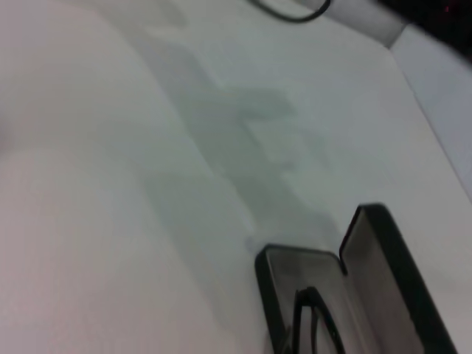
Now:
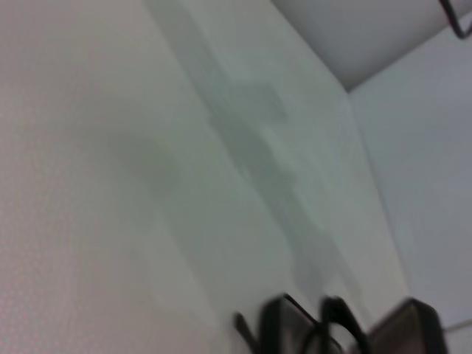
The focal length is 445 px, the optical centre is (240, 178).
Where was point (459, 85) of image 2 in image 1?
out of view
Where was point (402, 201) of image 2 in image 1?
[450, 135]
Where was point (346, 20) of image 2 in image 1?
out of view
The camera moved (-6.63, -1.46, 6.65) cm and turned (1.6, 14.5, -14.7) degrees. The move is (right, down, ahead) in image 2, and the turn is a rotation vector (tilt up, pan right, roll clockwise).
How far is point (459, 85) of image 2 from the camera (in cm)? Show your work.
In image 1: out of view, so can't triangulate
Depth by eye ≈ 49.2 cm
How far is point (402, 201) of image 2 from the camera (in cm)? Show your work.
In image 1: (450, 135)
Lens distortion: small
With the camera's turn undone = (450, 135) rotated by (-1.6, -14.5, 14.7) degrees = (328, 187)
Parallax in x = 328 − 402 = -74 px
Pixels from centre = 328 − 240 = 88 px
Depth = (focal length × move right − pixels from centre × move ahead) / parallax = (445 × (-6.63) − 88 × 6.65) / (-74) = (-2950.35 − 585.2) / (-74) = -3535.55 / (-74) = 47.8 cm
